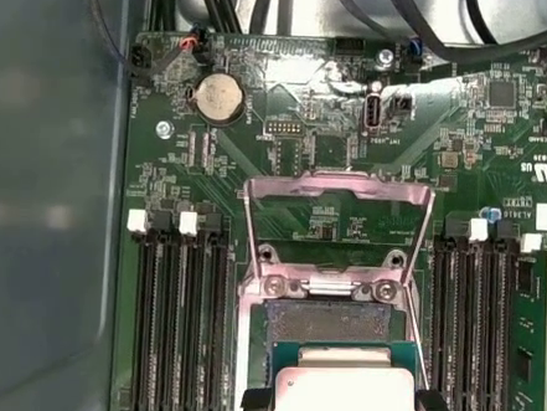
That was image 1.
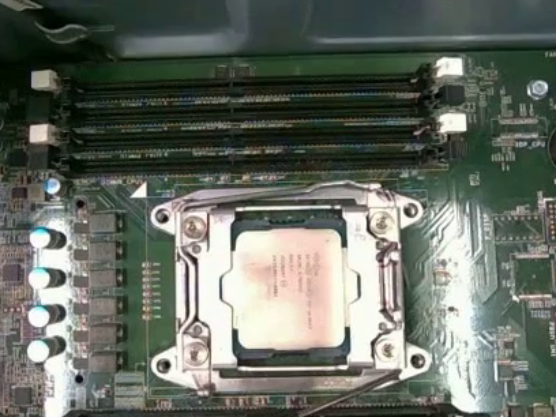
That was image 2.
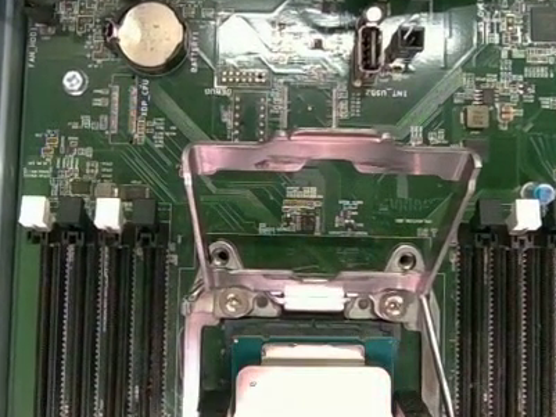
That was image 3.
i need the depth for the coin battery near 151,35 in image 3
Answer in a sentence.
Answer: The camera is 6.3 in from the coin battery near 151,35 in image 3.
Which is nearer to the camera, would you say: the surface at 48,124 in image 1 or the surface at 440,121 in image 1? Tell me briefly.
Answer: Closer: the surface at 48,124 in image 1
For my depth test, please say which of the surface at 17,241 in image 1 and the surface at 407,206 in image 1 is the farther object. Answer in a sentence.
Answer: The surface at 407,206 in image 1 is more distant.
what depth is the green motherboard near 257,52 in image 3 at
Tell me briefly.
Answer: 6.6 in.
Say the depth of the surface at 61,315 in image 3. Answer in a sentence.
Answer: The depth is 6.4 in.
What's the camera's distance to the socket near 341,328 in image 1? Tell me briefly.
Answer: Looks like 8.0 in.
